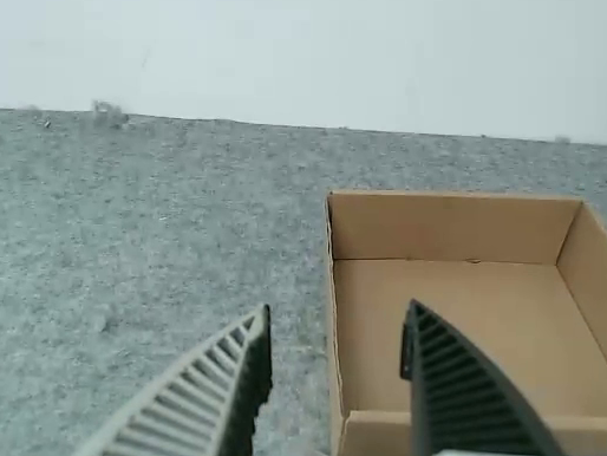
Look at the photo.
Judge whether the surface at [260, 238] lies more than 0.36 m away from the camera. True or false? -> true
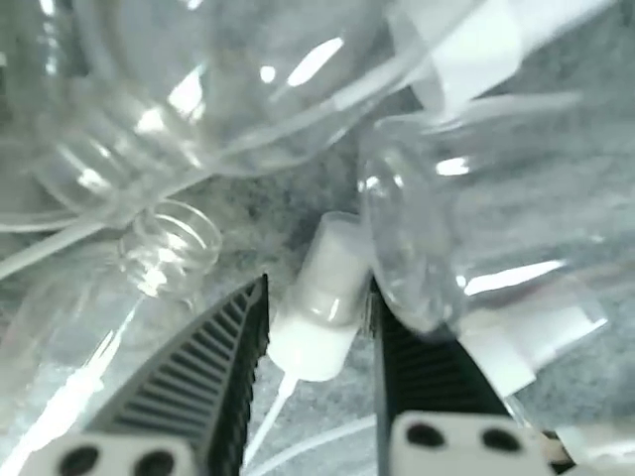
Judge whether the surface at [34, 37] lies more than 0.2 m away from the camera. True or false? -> false
